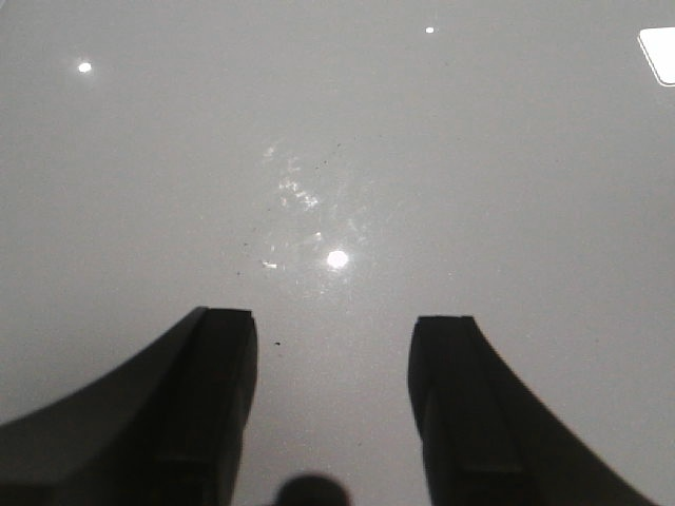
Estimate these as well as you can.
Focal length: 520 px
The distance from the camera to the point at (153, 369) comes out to 0.087 m.
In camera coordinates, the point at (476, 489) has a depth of 0.072 m.
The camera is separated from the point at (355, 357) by 0.277 m.
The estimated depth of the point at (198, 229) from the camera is 0.336 m.
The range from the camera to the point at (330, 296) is 0.299 m.
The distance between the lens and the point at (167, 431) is 0.080 m.
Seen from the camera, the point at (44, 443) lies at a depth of 0.067 m.
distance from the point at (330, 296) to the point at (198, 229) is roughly 0.101 m
